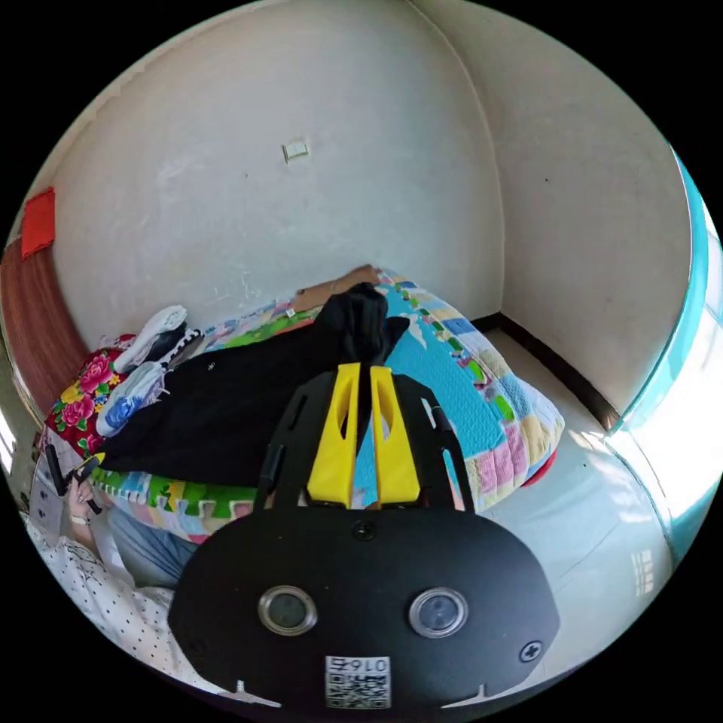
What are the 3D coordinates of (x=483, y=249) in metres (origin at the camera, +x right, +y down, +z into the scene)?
(0.818, -0.806, 1.201)

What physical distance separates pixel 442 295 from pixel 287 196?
3.742 ft

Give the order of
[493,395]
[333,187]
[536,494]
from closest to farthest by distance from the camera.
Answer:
[493,395] < [536,494] < [333,187]

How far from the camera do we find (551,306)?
999 millimetres

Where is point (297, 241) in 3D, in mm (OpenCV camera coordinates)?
(-367, -687, 1017)

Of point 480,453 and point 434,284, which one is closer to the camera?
point 480,453

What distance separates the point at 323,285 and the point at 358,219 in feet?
1.391

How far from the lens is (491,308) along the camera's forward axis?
1.503m

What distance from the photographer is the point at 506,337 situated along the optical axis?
1.511 meters

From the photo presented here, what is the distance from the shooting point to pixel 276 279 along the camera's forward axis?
1.121 meters

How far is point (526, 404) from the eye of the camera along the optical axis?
11.85 inches

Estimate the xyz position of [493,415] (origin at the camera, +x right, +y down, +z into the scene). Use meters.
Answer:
(0.210, 0.079, 0.303)

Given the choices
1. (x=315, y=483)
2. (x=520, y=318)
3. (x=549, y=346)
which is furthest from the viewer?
(x=520, y=318)

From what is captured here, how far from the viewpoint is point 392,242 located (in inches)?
43.66

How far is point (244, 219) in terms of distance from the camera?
874 mm

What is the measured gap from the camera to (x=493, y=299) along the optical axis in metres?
1.454

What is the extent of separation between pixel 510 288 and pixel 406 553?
1800 mm

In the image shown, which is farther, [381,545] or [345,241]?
[345,241]

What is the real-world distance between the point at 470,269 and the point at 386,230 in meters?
0.657

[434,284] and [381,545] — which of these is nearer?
[381,545]

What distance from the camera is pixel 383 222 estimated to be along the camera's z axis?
1034 millimetres

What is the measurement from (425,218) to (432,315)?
2.878 ft

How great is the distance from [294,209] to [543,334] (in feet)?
5.683
